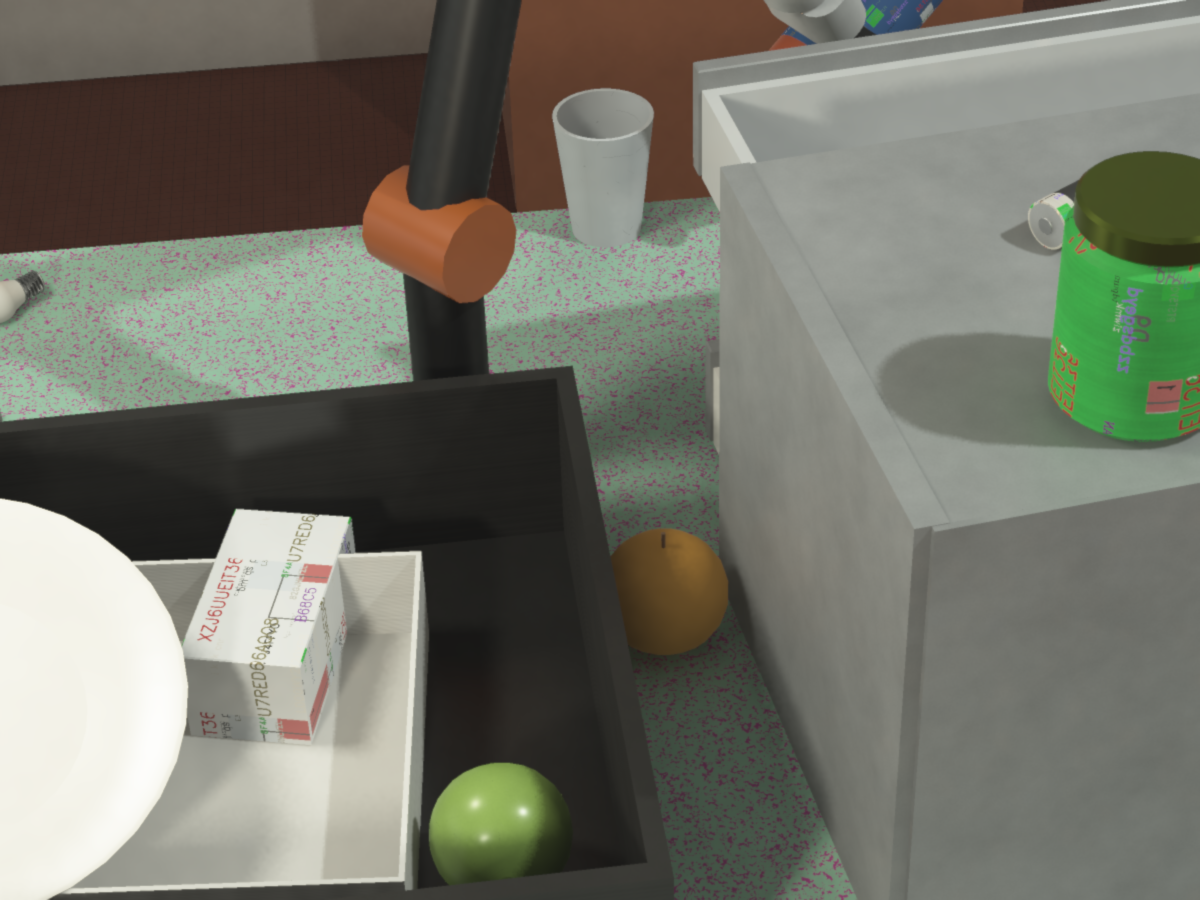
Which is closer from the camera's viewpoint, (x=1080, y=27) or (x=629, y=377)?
(x=1080, y=27)

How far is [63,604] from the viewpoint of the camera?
4.291 ft

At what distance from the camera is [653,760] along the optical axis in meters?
1.360

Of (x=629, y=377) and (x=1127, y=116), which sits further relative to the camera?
(x=629, y=377)

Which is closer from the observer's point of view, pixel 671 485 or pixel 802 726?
pixel 802 726

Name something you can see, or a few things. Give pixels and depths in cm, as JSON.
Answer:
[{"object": "box", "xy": [268, 628], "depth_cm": 135.4}, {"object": "bulb", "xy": [18, 293], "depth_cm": 169.7}]

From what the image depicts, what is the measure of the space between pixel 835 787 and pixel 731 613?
0.192 meters

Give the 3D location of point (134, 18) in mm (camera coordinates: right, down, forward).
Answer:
(-602, -558, 3183)

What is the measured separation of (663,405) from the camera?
1.610 m

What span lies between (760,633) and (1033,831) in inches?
9.43

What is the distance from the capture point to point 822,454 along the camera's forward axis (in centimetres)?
119.3

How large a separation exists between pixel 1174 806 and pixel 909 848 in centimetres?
13.8

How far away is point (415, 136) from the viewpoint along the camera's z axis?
4.615 feet

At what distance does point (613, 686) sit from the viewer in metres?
1.240

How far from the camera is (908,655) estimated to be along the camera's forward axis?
111.2cm

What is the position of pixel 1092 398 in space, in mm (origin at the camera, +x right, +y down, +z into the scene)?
(219, -23, 1097)

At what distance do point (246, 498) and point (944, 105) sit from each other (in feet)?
1.559

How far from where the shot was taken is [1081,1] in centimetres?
332.6
